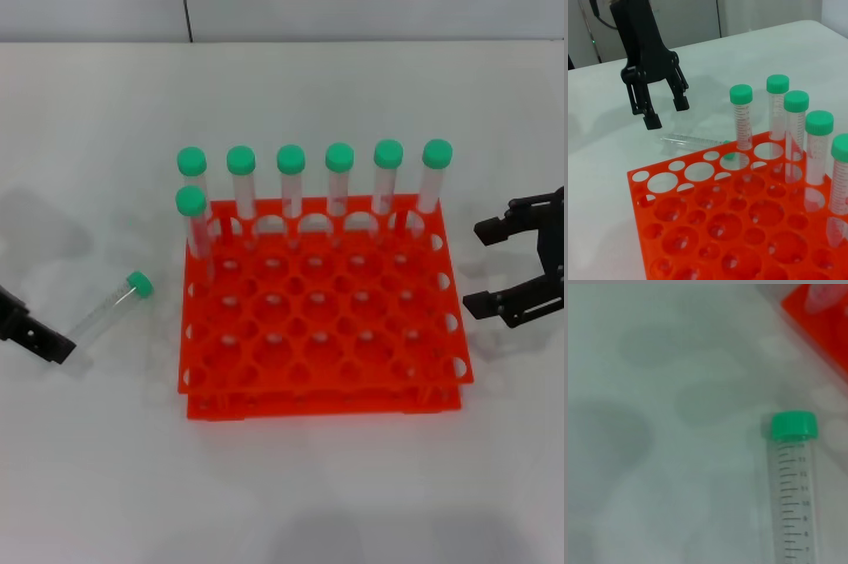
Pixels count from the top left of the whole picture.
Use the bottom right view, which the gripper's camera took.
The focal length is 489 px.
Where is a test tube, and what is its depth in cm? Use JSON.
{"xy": [792, 512], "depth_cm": 22.2}
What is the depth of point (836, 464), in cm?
24.2
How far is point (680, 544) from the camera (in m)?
0.215
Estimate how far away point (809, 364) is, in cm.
25.5
